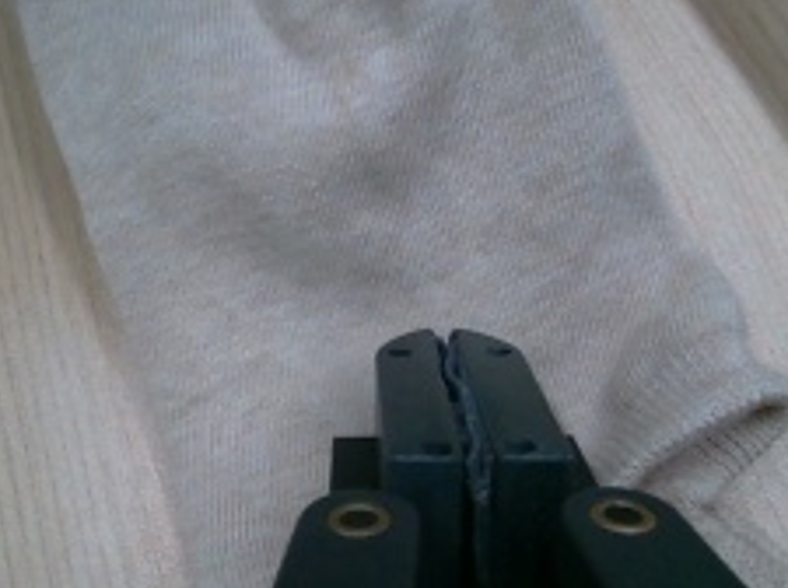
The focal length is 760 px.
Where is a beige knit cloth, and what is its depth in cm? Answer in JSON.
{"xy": [337, 110], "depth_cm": 13.0}
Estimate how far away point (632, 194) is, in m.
0.105
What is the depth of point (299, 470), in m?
0.104
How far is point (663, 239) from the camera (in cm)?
10.5
